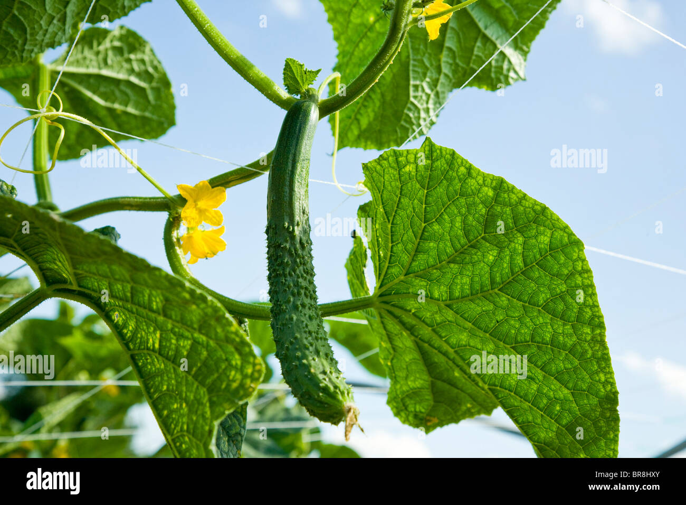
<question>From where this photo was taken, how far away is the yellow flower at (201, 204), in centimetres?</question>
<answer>59.3 centimeters</answer>
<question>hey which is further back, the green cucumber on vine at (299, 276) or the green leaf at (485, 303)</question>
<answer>the green leaf</answer>
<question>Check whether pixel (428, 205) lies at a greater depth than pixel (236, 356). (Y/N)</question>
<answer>Y</answer>
